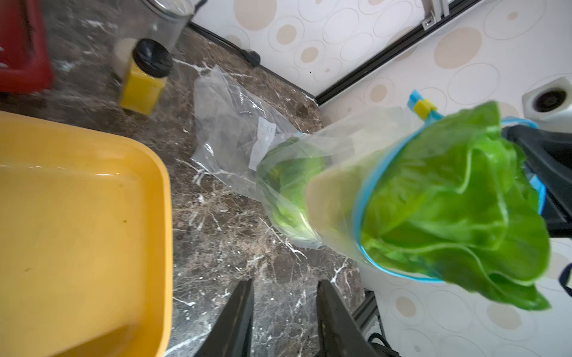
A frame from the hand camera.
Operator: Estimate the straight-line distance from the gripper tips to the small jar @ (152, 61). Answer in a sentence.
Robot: The gap between the jaw tips and the small jar @ (152, 61) is about 29.2cm.
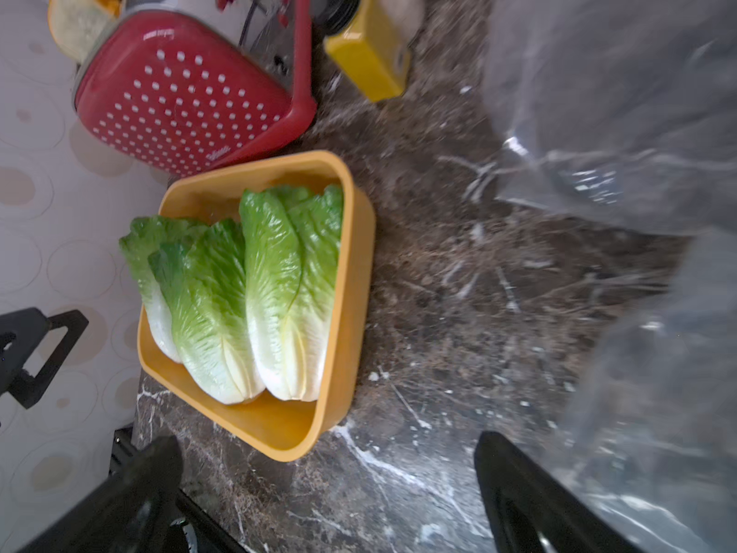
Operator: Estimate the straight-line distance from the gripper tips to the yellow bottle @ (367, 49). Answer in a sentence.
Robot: The gap between the jaw tips and the yellow bottle @ (367, 49) is about 27.8cm.
